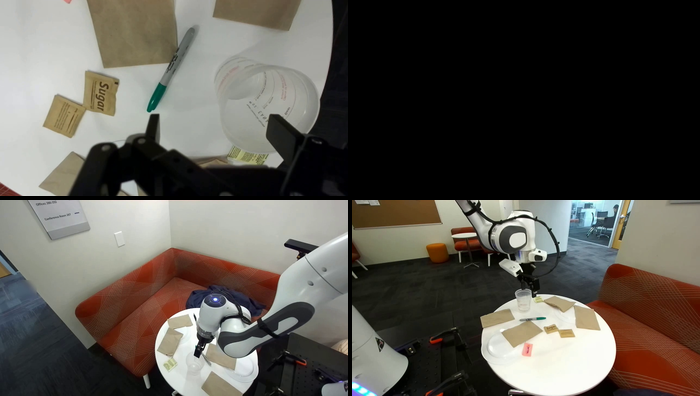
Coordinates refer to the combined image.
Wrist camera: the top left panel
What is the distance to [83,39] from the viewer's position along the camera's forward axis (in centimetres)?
26.7

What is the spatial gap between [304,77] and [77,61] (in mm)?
273

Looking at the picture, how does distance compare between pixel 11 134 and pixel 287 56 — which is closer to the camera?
pixel 287 56

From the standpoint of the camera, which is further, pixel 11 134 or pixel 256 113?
pixel 11 134

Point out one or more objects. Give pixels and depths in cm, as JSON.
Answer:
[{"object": "green-capped pen", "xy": [170, 69], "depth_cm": 27.3}]

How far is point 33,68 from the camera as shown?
11.11 inches

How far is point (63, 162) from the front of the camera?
343 mm

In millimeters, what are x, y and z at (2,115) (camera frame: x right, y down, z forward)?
(-270, 27, 311)

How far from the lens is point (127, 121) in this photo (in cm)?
31.5

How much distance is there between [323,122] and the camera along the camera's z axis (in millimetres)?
1064

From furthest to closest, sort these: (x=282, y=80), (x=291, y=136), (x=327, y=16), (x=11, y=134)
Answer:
1. (x=11, y=134)
2. (x=327, y=16)
3. (x=282, y=80)
4. (x=291, y=136)

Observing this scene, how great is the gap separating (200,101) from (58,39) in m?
0.21

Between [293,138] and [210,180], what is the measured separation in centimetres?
7.9

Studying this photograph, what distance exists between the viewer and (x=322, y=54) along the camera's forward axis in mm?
277

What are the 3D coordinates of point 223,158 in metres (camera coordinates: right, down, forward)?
(0.084, 0.104, 0.344)

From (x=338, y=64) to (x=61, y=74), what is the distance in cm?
115.6

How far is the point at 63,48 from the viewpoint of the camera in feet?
0.89

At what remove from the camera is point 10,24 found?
26.0 centimetres
